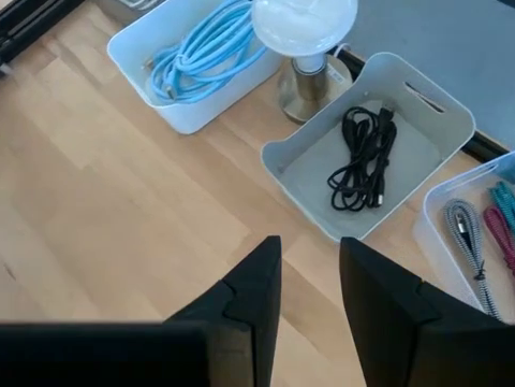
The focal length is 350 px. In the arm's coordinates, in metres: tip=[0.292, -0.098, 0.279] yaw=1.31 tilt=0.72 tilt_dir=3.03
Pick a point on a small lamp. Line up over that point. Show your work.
Small lamp: at (304, 31)
Going straight down, the gripper lands at: (325, 299)
Error right in the image ≈ -0.008 m
Error up in the image ≈ 0.215 m
Image right, in the arm's axes = (cos(yaw), sin(yaw)) = (cos(1.31), sin(1.31)) = (0.258, 0.966)
Image up, in the arm's axes = (-sin(yaw), cos(yaw)) = (-0.966, 0.258)
Move = error right × image right + error up × image up = -0.008 × (0.258, 0.966) + 0.215 × (-0.966, 0.258) = (-0.210, 0.048) m
New position = tip + move = (0.292, -0.098) + (-0.210, 0.048) = (0.082, -0.050) m
Length of the move = √((-0.210)² + 0.048²) = 0.215 m
Lined up before moving (within 0.02 m)? 0.215 ≥ 0.02, so no
